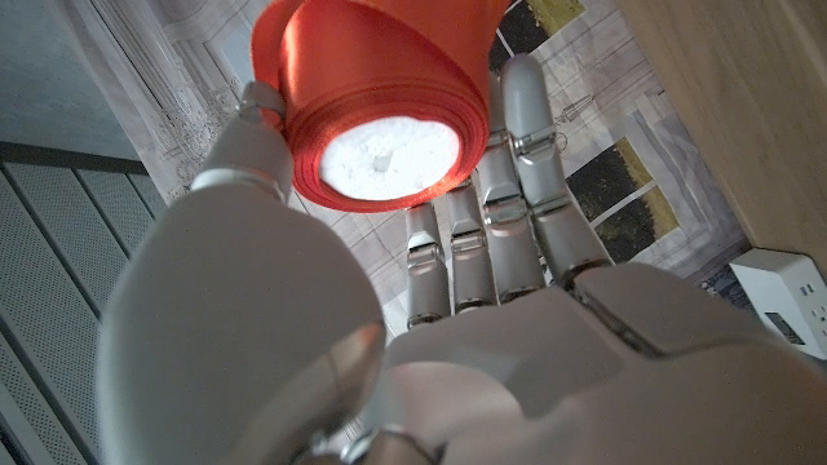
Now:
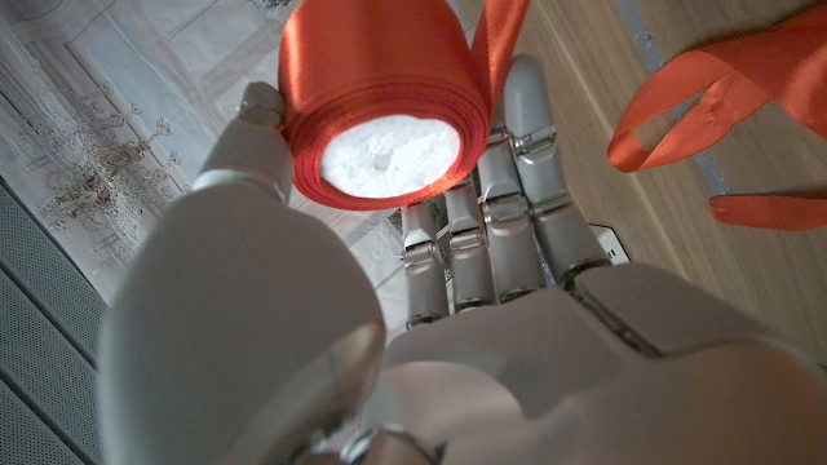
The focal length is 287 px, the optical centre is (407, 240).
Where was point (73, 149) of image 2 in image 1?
[200, 141]
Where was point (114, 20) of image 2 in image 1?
[247, 19]
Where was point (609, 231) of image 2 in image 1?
[802, 260]
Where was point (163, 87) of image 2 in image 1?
hidden
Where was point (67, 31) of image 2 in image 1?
[207, 31]
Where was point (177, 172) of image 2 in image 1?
hidden
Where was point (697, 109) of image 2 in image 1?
out of view
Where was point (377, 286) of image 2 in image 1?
hidden
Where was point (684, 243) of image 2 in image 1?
out of view
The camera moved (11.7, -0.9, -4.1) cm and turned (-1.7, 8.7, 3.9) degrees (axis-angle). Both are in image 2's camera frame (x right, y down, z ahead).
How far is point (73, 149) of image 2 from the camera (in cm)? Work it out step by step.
In image 1: (200, 141)
Lens distortion: small, but non-square pixels can throw off triangulation
Depth ≈ 50.9 cm
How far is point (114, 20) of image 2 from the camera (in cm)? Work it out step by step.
In image 1: (247, 19)
Lens distortion: small, but non-square pixels can throw off triangulation
Depth ≈ 49.5 cm
